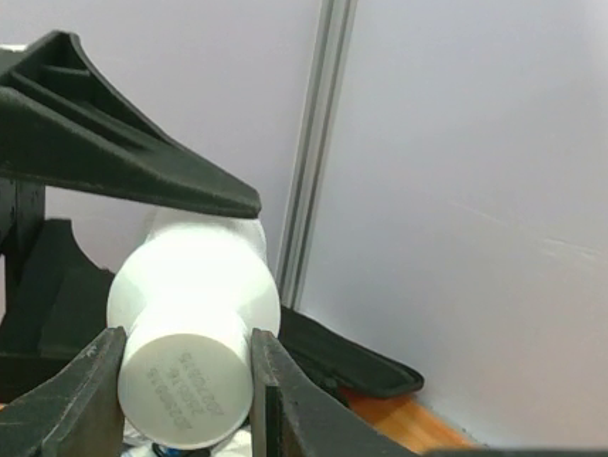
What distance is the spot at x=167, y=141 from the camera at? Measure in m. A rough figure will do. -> 0.19 m
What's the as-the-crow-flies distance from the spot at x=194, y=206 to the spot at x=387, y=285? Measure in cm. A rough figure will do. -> 65 cm
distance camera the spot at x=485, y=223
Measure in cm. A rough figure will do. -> 69 cm
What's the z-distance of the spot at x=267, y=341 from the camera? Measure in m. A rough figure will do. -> 0.13 m
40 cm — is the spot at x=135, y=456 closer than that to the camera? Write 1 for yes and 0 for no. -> 0
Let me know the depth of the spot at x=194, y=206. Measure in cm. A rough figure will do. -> 16 cm
